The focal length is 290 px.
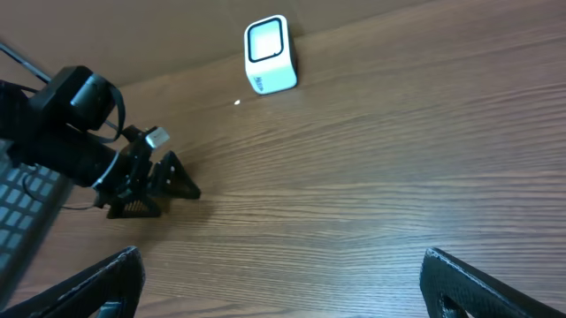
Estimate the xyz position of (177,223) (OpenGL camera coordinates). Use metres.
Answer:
(-0.174, -0.110, -0.483)

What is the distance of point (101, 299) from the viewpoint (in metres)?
0.074

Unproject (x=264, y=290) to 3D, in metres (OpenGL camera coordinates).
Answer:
(-0.020, -0.170, -0.367)

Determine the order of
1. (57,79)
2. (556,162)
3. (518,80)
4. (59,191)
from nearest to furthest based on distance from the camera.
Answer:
(556,162)
(57,79)
(518,80)
(59,191)

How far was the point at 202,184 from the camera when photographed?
0.511m

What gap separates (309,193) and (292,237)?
2.62 inches

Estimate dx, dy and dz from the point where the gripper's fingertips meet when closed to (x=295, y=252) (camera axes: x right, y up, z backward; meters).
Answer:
(0.020, -0.090, -0.284)

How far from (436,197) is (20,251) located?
74.0 centimetres

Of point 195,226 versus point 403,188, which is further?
point 195,226

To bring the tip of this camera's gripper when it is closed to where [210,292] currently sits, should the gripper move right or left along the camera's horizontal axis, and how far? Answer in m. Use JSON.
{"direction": "left", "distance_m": 0.097}

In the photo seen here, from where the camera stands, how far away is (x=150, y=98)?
2.450 ft

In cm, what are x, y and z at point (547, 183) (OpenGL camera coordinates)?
(29.3, -2.8, -31.1)

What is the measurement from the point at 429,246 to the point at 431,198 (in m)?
0.059

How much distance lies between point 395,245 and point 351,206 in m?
0.073

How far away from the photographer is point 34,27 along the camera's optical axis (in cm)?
73.0

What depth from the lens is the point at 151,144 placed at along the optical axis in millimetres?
432

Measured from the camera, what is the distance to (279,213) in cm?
41.8

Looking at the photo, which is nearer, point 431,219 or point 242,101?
point 431,219

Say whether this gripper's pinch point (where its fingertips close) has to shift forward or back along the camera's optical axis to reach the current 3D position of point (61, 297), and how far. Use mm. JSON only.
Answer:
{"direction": "back", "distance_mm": 33}

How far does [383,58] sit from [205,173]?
377 millimetres

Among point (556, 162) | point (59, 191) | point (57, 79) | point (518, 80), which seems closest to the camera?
point (556, 162)

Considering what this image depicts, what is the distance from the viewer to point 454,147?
0.372 metres

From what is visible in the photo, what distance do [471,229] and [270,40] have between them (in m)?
0.436

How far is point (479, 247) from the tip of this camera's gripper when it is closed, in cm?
30.5

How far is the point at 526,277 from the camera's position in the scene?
277 mm

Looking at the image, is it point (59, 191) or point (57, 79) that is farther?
point (59, 191)

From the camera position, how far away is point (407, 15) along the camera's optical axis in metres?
0.541
